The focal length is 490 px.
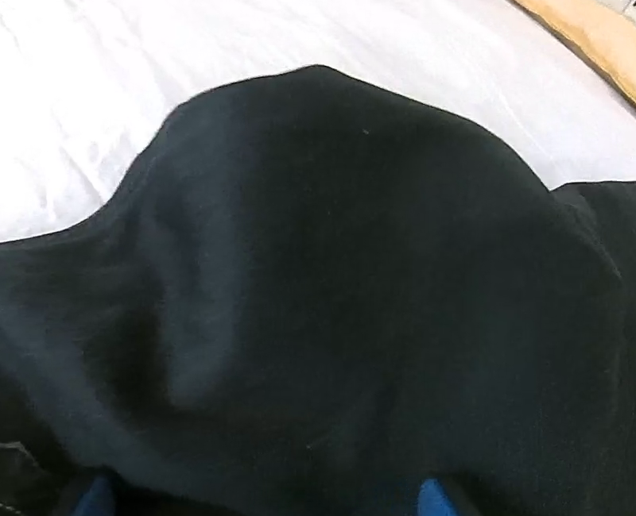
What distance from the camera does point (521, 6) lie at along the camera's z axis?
0.771 m

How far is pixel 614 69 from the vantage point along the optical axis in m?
0.646

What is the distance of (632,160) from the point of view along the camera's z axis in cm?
46.6

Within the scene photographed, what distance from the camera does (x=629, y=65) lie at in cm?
64.5

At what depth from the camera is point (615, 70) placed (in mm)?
645

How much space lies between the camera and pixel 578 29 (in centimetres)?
68.1

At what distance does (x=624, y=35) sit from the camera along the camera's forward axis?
678 millimetres

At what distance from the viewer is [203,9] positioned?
11.06 inches
